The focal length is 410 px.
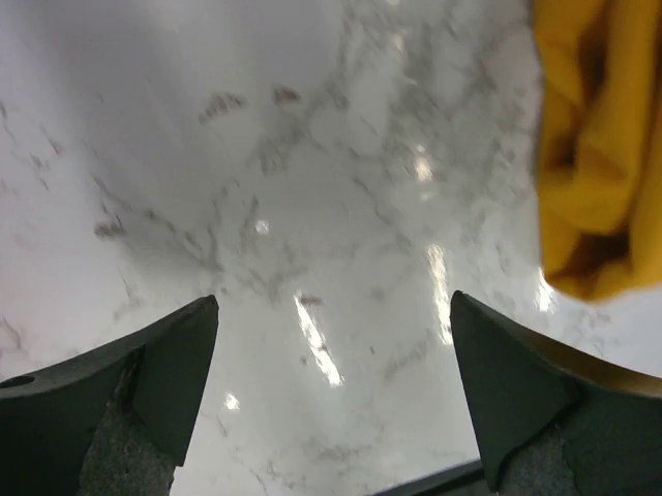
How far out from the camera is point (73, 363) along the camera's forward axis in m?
0.083

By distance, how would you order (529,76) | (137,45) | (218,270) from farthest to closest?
(218,270) → (529,76) → (137,45)

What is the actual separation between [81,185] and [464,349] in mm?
137

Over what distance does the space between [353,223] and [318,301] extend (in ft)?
0.140

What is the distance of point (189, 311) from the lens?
4.70 inches

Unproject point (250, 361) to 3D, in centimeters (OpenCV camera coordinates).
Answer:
(-4.2, 5.5, 20.0)

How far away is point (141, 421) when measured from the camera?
89mm

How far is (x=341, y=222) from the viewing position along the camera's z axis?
0.163 m

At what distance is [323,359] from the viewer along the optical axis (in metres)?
0.210

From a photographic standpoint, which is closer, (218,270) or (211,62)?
(211,62)

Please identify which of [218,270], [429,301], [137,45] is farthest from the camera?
[429,301]

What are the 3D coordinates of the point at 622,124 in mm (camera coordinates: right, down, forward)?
(85, -37, 120)

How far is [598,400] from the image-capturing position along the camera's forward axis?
64mm

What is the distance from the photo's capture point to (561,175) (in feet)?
0.480

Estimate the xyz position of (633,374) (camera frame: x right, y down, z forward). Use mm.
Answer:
(59, 25, 80)

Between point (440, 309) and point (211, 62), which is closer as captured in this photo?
point (211, 62)

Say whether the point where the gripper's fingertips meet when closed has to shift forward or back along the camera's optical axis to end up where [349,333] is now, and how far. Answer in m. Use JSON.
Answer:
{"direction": "forward", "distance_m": 0.053}

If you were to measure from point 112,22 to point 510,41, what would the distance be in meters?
0.122

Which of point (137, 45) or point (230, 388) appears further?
point (230, 388)

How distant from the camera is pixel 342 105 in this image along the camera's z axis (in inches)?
5.33

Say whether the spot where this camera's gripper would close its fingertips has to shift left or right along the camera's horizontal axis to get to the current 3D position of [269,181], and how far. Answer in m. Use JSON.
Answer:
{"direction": "left", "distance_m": 0.023}

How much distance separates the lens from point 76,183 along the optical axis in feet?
0.436

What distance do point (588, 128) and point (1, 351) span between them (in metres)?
0.238

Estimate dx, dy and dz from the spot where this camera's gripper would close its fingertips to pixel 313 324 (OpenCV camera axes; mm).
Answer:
(-9, 17, 44)

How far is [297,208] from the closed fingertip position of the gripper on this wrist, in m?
0.037

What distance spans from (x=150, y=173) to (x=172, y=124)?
0.019 m

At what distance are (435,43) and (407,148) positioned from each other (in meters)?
0.035
